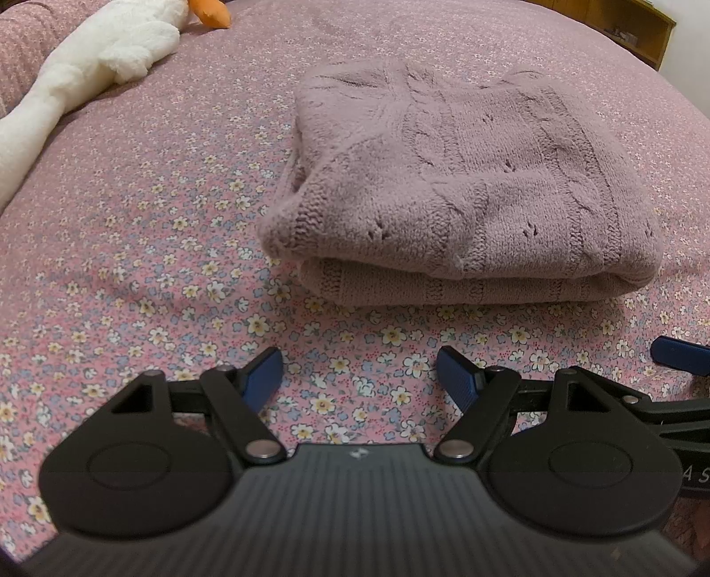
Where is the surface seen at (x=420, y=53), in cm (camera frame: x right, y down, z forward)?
(7.3, -26.8, 33.0)

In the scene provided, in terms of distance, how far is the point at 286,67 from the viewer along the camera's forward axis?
1.020 ft

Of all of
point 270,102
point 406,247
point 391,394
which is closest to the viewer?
point 406,247

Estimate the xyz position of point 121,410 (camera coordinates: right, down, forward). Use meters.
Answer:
(-0.063, 0.036, 0.066)

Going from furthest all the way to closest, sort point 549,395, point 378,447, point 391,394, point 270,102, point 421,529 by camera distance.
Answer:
1. point 270,102
2. point 391,394
3. point 549,395
4. point 378,447
5. point 421,529

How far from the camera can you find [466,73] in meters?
0.283

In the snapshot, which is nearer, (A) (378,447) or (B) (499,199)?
(A) (378,447)

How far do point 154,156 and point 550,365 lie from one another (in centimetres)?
30.1

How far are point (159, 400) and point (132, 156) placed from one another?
251 millimetres

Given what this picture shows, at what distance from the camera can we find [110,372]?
128 millimetres

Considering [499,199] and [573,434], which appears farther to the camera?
[499,199]

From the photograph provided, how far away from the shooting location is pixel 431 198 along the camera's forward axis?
0.358ft

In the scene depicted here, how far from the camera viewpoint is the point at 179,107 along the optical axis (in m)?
0.277

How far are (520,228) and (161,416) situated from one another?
0.415ft

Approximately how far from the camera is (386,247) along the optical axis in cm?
10.7

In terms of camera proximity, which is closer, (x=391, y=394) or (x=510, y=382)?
(x=510, y=382)

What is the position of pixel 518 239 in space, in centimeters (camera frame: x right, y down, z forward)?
(5.8, -1.3, 11.0)

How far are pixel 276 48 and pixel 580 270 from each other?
1.532ft

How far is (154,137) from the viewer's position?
0.240m

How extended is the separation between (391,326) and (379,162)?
0.234 feet

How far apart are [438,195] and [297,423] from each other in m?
0.103

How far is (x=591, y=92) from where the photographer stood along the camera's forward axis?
0.291 m

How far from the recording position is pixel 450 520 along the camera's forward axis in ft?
0.136
